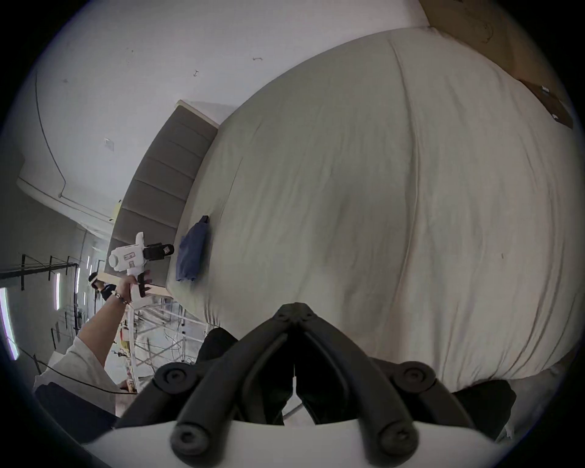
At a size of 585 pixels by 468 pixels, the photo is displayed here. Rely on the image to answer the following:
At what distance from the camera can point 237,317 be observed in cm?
31.6

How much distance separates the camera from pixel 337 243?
23.4cm

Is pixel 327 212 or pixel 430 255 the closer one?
pixel 430 255

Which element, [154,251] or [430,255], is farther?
[154,251]

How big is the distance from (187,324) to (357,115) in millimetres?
2055

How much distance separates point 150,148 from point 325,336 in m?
1.15

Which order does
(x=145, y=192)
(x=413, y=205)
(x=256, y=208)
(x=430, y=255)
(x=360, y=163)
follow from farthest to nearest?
(x=145, y=192), (x=256, y=208), (x=360, y=163), (x=413, y=205), (x=430, y=255)

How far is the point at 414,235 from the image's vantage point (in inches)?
6.79

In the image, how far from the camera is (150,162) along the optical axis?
2.254 feet

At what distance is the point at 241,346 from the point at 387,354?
18.0cm

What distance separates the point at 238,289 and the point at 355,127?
39.8 centimetres

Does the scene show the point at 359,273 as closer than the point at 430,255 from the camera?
No

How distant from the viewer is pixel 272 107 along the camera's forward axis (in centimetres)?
54.2

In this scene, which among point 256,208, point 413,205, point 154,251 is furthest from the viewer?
point 154,251

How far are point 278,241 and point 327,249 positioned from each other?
0.10m

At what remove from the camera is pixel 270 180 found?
38.1 cm

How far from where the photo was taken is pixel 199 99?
0.83 m

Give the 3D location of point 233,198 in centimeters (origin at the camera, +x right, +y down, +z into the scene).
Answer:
(-16.6, -10.1, 46.4)

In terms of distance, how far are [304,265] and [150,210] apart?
2.909ft

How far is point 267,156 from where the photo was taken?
423 millimetres

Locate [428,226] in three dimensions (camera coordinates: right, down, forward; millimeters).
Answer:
(161, -9, 164)

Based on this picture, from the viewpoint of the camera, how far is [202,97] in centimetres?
81.1

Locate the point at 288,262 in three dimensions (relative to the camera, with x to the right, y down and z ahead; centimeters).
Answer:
(-0.7, 4.6, 27.9)
